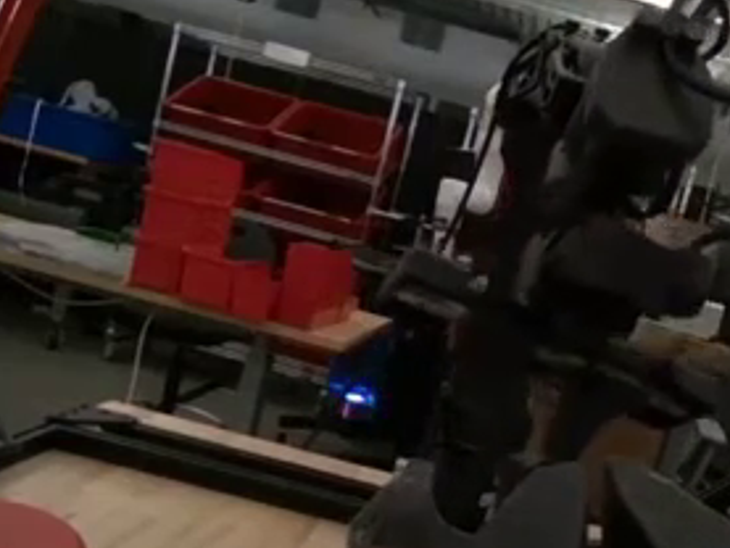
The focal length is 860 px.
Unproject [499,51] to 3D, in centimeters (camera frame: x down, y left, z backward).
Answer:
(-128.4, -78.9, -500.6)

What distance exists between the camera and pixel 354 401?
2.769 metres

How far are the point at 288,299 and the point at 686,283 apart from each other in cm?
193.1

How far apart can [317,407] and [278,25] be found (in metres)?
3.031

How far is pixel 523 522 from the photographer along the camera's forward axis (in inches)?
3.22

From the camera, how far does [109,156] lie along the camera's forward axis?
4372 millimetres

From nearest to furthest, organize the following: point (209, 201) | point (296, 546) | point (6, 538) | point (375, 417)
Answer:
point (6, 538) < point (296, 546) < point (209, 201) < point (375, 417)

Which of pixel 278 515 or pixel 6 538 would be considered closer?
pixel 6 538

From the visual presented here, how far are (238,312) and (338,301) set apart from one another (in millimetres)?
344

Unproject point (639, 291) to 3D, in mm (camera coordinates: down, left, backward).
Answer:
(7, -126, -381)

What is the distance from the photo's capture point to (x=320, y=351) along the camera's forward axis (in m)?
2.201

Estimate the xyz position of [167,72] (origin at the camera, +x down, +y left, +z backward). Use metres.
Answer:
(-1.097, 1.052, -5.100)

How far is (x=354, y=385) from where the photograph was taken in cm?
277.4

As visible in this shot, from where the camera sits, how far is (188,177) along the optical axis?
88.33 inches

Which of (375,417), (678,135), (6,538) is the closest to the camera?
(678,135)

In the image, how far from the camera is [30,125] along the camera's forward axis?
434.5 centimetres

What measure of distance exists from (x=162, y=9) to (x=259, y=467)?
4.796 m

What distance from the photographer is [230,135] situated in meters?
3.031

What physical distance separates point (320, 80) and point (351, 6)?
0.461m

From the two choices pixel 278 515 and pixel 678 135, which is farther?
pixel 278 515

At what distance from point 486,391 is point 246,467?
0.479m

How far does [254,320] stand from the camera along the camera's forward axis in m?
2.205

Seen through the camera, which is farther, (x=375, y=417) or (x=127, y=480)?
(x=375, y=417)
